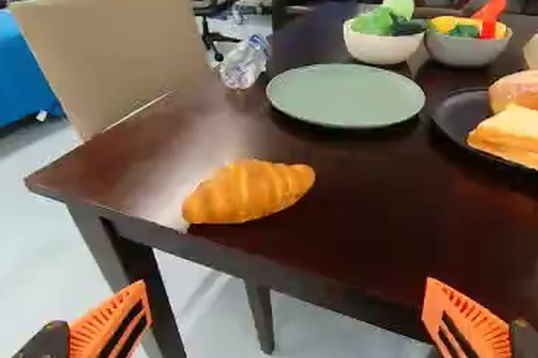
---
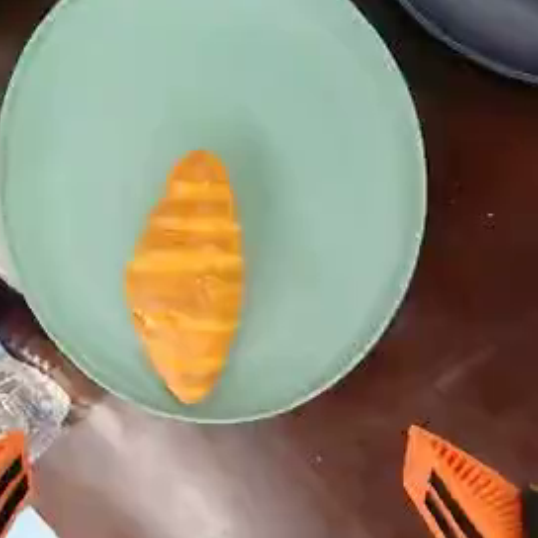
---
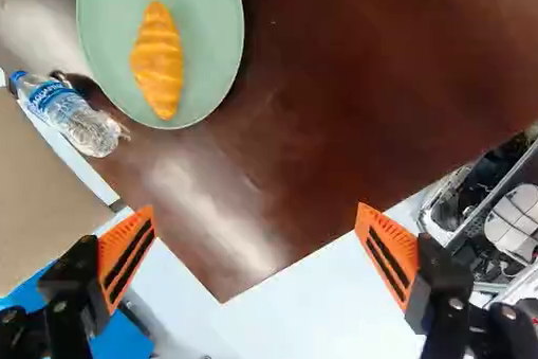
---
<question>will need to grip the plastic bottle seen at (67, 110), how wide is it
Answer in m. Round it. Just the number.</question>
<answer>0.06</answer>
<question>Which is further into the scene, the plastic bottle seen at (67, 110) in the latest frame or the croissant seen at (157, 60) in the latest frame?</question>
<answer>plastic bottle</answer>
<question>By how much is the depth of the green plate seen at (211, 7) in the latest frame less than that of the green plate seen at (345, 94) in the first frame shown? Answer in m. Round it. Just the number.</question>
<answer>0.29</answer>
